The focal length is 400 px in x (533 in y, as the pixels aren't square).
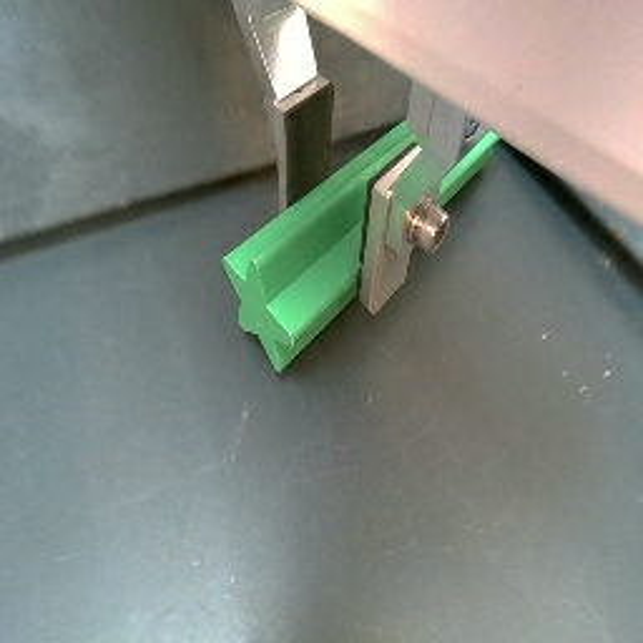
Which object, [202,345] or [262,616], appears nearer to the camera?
[262,616]

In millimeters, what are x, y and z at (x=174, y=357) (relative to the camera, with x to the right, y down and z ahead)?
(-51, 9, 144)

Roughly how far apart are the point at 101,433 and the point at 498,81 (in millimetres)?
132

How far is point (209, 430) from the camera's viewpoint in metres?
0.131

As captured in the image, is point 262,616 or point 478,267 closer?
point 262,616

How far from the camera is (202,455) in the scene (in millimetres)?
127

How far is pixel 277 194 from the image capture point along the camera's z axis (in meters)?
0.189

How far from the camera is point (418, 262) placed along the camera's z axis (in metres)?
0.174

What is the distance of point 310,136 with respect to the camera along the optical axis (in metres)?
0.144

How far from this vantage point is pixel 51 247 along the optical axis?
166 millimetres

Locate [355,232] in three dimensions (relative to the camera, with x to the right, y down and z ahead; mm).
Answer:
(16, -26, 151)

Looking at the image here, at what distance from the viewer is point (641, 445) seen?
137 mm

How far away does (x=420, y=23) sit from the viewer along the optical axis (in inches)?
2.72

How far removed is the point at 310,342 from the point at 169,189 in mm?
84

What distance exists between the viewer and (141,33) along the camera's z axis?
164 millimetres

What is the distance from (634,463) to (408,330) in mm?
83

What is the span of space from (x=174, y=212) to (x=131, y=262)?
0.091 ft

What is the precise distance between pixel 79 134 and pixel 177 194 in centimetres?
4.1

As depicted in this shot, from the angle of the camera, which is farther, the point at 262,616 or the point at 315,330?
the point at 315,330

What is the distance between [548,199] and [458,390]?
11.0 centimetres

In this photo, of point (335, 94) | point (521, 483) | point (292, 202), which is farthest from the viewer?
point (335, 94)

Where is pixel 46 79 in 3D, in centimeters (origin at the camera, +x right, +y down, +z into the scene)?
(-10.6, -7.3, 15.4)

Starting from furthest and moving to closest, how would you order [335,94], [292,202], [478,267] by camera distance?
[335,94]
[478,267]
[292,202]
